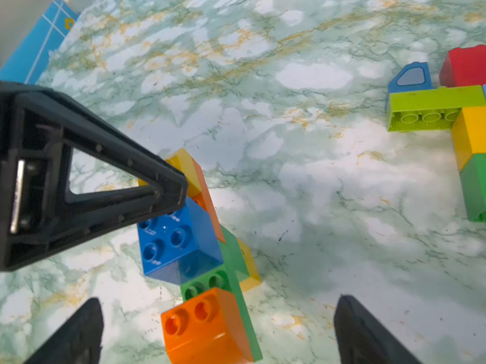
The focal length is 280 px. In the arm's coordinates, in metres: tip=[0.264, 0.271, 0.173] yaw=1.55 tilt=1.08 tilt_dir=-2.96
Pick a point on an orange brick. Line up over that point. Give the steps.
Orange brick: pixel (208, 349)
Where the gripper would land: (286, 335)
Offset right in the image ≈ -0.017 m
Offset up in the image ≈ -0.009 m
Image right, in the arm's axes = (cos(yaw), sin(yaw)) = (cos(1.55), sin(1.55)) = (0.021, 1.000)
Image up, in the arm's axes = (-sin(yaw), cos(yaw)) = (-1.000, 0.021)
Move = offset right × image right + offset up × image up = -0.017 × (0.021, 1.000) + (-0.009) × (-1.000, 0.021) = (0.009, -0.017) m
Target = tip + move = (0.264, 0.271) + (0.009, -0.017) = (0.273, 0.254) m
Length of the move = √(0.009² + (-0.017)²) = 0.019 m
Already lined up (within 0.02 m)? 0.019 < 0.02, so yes
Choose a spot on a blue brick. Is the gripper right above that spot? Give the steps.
Blue brick: pixel (180, 249)
Where the gripper would land: (286, 335)
Offset right in the image ≈ -0.027 m
Offset up in the image ≈ 0.029 m
Image right, in the arm's axes = (cos(yaw), sin(yaw)) = (cos(1.55), sin(1.55)) = (0.021, 1.000)
Image up, in the arm's axes = (-sin(yaw), cos(yaw)) = (-1.000, 0.021)
Move = offset right × image right + offset up × image up = -0.027 × (0.021, 1.000) + 0.029 × (-1.000, 0.021) = (-0.030, -0.026) m
Target = tip + move = (0.264, 0.271) + (-0.030, -0.026) = (0.234, 0.245) m
Length of the move = √((-0.030)² + (-0.026)²) = 0.040 m
Lined up (within 0.02 m)? 0.040 ≥ 0.02, so no
